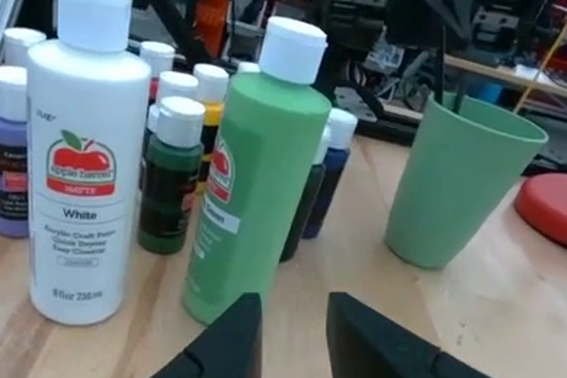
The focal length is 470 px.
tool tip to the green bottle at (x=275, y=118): 11.4 cm
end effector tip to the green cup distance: 25.0 cm
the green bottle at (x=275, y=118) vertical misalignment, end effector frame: up 3.0 cm
